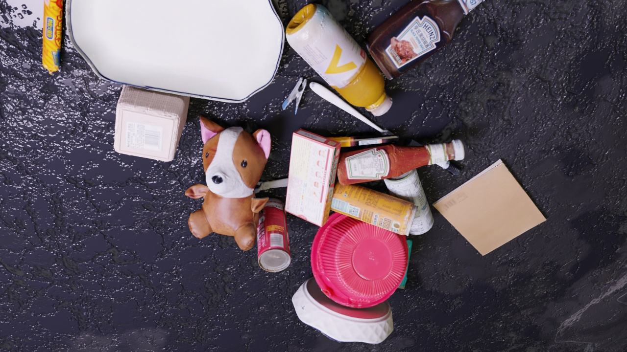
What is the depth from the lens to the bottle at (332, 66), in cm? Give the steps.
Opposite edges: (295, 14), (389, 110)
Actual span across the line of sight ≈ 19.1 cm
Span in the image = √((389 - 295)² + (110 - 14)²) = 134 px
Focal length ≈ 450 px
Distance = focal length × actual span / span in the image = 450 × 19.1 / 134 = 64.1 cm
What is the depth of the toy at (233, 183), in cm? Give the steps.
Opposite edges: (263, 129), (240, 249)
Actual span across the line of sight ≈ 19.3 cm
Span in the image = √((263 - 240)² + (249 - 129)²) = 122 px
Distance = focal length × actual span / span in the image = 450 × 19.3 / 122 = 71.2 cm
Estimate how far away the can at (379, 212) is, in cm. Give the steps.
Opposite edges: (332, 194), (413, 221)
Actual span across the line of sight ≈ 14.6 cm
Span in the image = √((413 - 332)² + (221 - 194)²) = 85 px
Distance = focal length × actual span / span in the image = 450 × 14.6 / 85 = 77.3 cm
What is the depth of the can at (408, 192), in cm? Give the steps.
Opposite edges: (400, 176), (422, 234)
Actual span across the line of sight ≈ 11.3 cm
Span in the image = √((422 - 400)² + (234 - 176)²) = 62 px
Distance = focal length × actual span / span in the image = 450 × 11.3 / 62 = 82.0 cm
